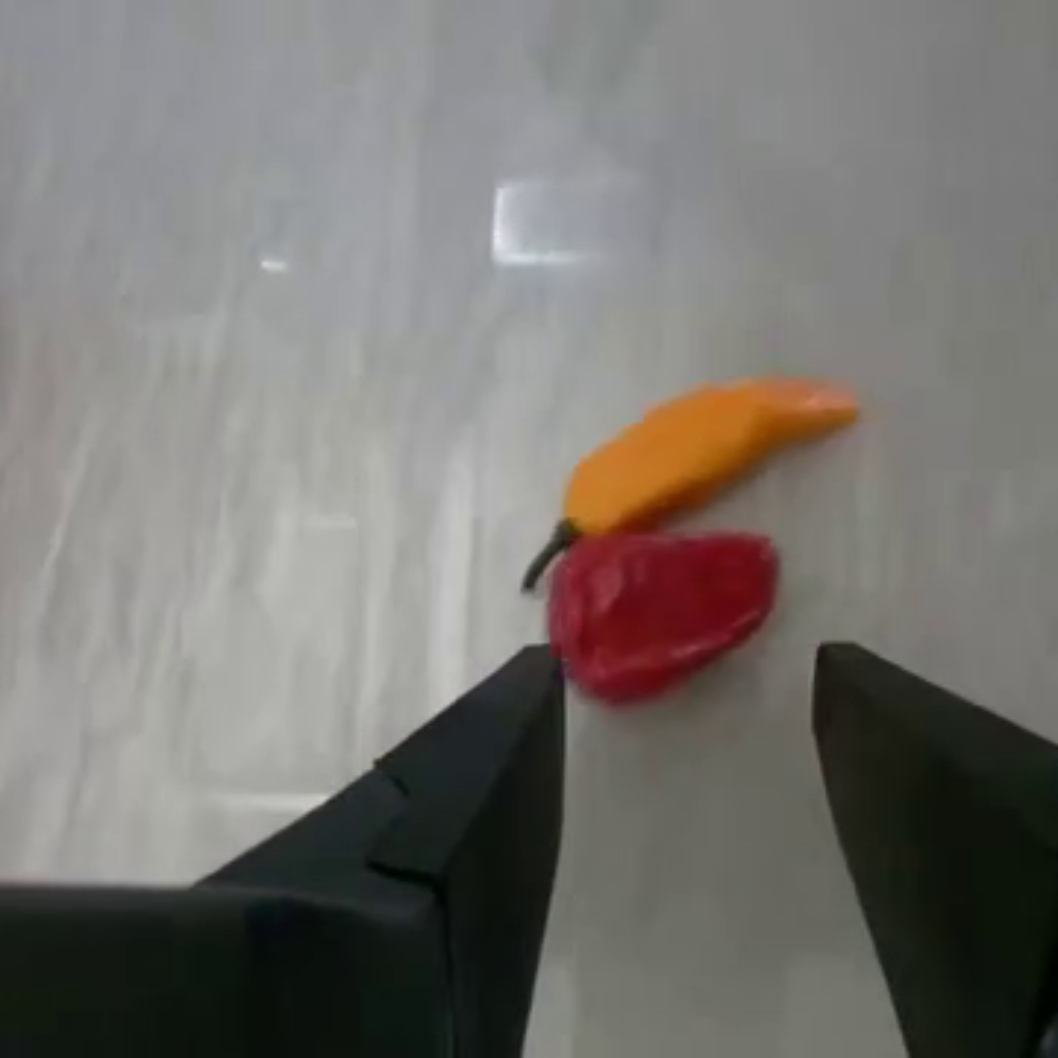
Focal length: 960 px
How wide must the gripper open to fit around the red pepper @ column 659, row 598? 3.2 cm
What's the camera's distance to the red pepper @ column 659, row 598? 14.4 cm
Report the depth value at the orange pepper @ column 697, row 442. 15.8 cm
